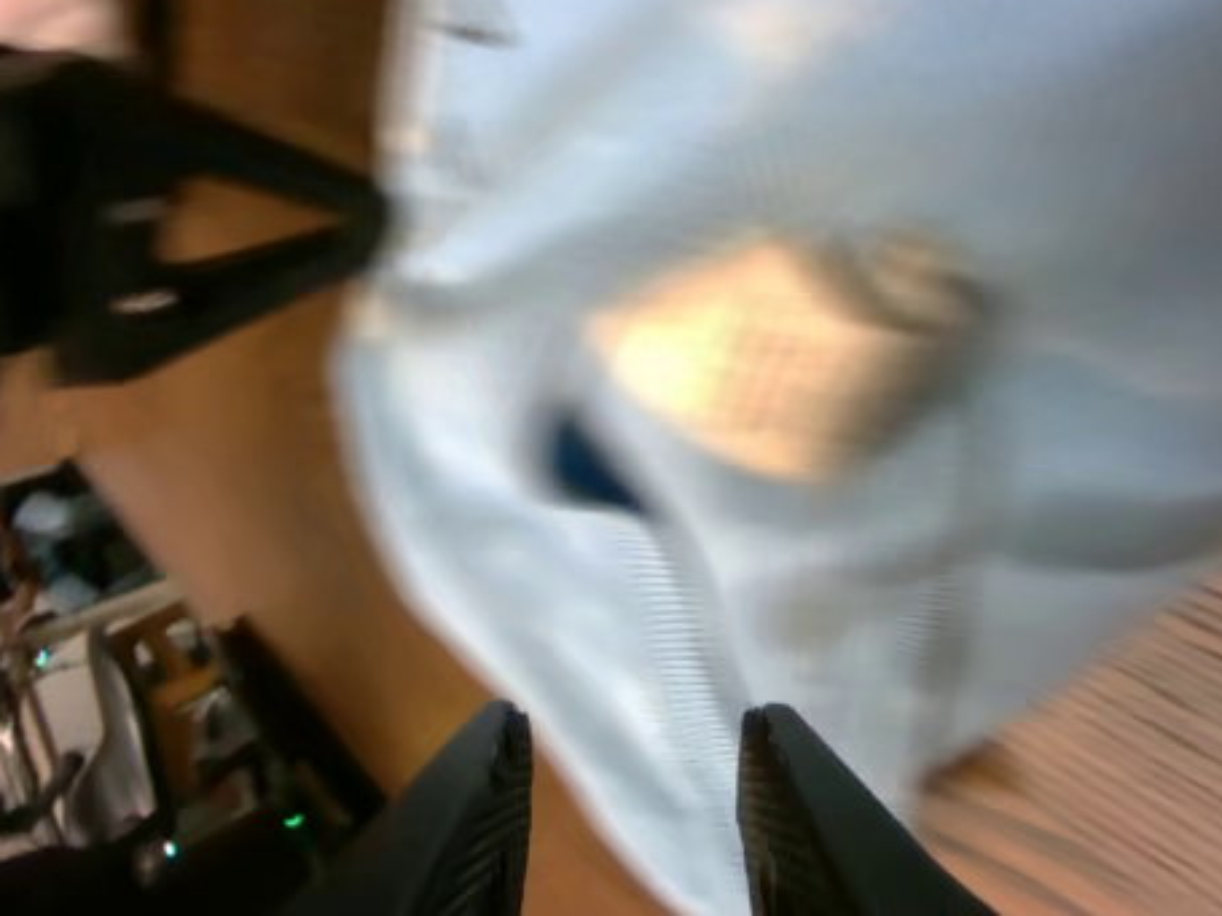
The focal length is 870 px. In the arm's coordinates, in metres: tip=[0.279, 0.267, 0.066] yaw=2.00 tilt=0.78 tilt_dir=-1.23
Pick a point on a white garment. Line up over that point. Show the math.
White garment: at (1180, 127)
Where the gripper would land: (933, 536)
Offset right in the picture ≈ 0.021 m
Offset up in the picture ≈ 0.063 m
Picture right, in the arm's axes = (cos(yaw), sin(yaw)) = (cos(2.00), sin(2.00)) = (-0.416, 0.909)
Picture up, in the arm's axes = (-sin(yaw), cos(yaw)) = (-0.909, -0.416)
Move = offset right × picture right + offset up × picture up = 0.021 × (-0.416, 0.909) + 0.063 × (-0.909, -0.416) = (-0.066, -0.007) m
New position = tip + move = (0.279, 0.267) + (-0.066, -0.007) = (0.213, 0.260) m
Length of the move = √((-0.066)² + (-0.007)²) = 0.066 m
Already lined up (within 0.02 m)? 0.066 ≥ 0.02, so no
